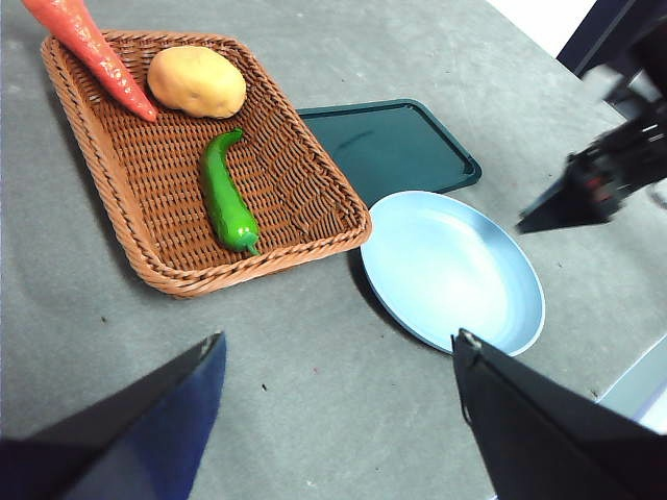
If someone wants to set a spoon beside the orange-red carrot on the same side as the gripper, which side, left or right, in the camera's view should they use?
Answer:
right
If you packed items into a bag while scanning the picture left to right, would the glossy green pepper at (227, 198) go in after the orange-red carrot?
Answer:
yes
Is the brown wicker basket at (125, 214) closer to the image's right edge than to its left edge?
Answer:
no
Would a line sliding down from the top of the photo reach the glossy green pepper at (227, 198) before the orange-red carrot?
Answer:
no
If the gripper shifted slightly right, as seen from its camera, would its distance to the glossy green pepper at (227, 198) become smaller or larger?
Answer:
larger
